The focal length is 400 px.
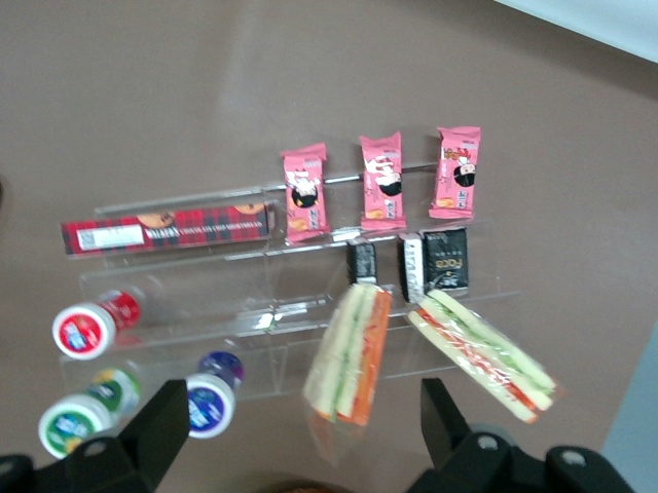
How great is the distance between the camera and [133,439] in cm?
10.5

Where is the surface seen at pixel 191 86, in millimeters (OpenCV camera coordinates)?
(-199, -225, 551)

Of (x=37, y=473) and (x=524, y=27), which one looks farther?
(x=524, y=27)

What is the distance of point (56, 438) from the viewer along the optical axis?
36.1 cm

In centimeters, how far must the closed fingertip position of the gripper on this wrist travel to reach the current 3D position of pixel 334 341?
23.6

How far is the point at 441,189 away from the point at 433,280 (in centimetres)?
12.7

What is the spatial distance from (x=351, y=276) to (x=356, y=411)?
0.495 ft

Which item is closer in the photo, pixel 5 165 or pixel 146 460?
pixel 146 460

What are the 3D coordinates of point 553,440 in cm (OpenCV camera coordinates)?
(35.4, 31.2, 63.2)

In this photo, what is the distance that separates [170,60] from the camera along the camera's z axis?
1.792ft

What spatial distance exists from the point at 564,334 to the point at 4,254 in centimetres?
84.4

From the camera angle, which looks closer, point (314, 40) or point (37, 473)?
point (37, 473)

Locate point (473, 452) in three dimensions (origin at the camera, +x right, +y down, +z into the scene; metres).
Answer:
(0.033, 0.048, 0.092)

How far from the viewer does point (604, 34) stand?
0.56 m

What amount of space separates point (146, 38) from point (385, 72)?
13.17 inches

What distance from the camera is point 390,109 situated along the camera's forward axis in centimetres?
56.8

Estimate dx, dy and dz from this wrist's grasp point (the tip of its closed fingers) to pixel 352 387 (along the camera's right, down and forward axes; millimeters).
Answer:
(27, 75, 204)

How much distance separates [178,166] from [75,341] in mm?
266

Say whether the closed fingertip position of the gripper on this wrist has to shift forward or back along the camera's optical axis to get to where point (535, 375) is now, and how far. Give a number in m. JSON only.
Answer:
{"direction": "forward", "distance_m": 0.206}

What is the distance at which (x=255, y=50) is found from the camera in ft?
1.81

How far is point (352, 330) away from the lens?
15.41 inches

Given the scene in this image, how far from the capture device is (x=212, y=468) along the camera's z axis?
0.61 metres

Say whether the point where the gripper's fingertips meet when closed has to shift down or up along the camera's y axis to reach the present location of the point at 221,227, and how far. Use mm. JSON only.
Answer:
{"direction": "up", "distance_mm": 76}

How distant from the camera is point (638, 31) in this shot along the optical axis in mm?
562

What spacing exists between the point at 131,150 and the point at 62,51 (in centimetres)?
15.9
